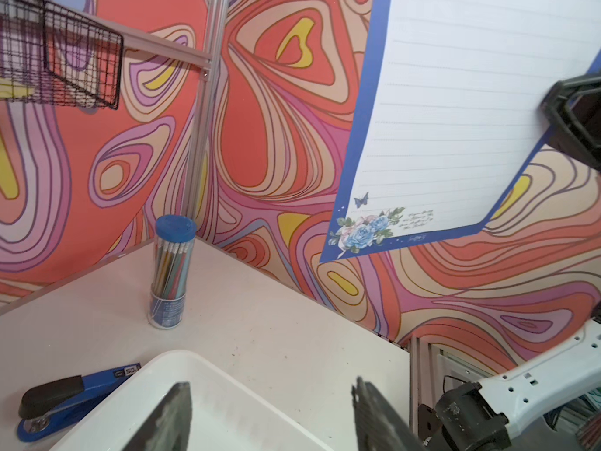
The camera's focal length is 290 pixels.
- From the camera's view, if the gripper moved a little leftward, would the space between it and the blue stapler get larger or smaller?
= smaller
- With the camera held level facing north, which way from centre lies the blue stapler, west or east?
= west
